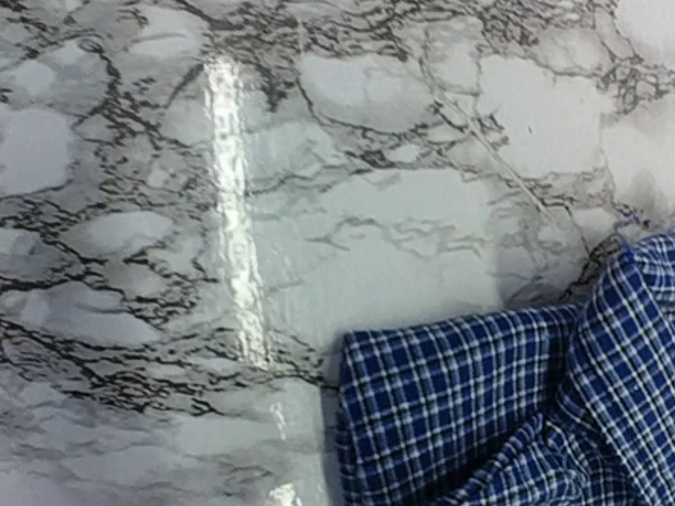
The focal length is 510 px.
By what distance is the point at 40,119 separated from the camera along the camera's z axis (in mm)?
110

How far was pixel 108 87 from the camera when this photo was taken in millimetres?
115

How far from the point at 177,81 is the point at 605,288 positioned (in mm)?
122

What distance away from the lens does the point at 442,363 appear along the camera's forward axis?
123 millimetres

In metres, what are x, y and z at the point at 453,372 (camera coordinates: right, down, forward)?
(0.028, 0.030, 0.123)

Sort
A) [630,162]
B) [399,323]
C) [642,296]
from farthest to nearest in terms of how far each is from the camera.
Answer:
[630,162] > [399,323] > [642,296]

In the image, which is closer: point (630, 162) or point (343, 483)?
point (343, 483)

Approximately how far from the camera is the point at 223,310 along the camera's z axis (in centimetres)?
12.5

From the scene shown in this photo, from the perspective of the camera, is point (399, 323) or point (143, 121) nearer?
point (143, 121)

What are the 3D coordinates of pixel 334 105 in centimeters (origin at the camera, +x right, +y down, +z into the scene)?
(-0.1, -4.0, 13.5)

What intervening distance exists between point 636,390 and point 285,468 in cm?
9.8

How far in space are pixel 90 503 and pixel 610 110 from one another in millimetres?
215

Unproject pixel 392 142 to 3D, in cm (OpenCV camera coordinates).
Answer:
(1.5, -3.1, 14.1)

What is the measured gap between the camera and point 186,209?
0.12m

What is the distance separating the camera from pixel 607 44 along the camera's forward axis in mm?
174

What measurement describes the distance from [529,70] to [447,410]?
11.5 centimetres

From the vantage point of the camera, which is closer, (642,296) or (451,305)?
(642,296)

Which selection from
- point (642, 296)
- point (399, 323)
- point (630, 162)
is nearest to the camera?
point (642, 296)

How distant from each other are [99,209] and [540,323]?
118 mm

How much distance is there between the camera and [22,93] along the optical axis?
0.11 meters

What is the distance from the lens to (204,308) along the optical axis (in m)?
0.12

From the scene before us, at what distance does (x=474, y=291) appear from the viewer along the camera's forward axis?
5.89 inches

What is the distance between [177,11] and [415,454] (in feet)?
0.42
